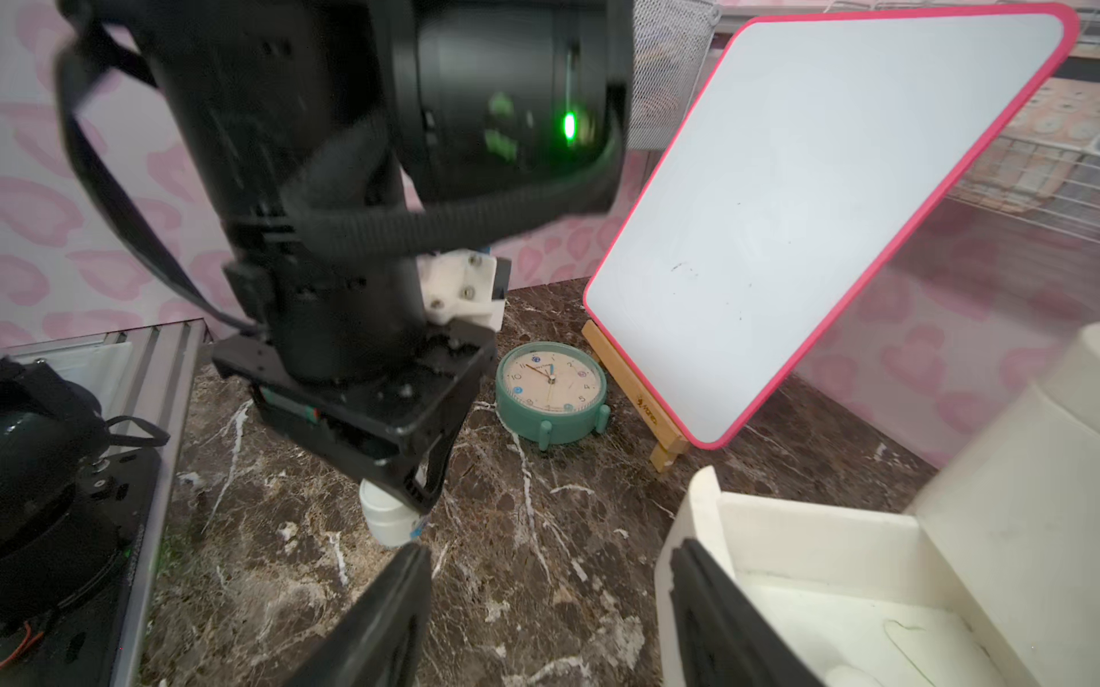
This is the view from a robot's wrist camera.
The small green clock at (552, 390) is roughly 12.7 centimetres across.
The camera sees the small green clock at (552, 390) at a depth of 42.1 centimetres.
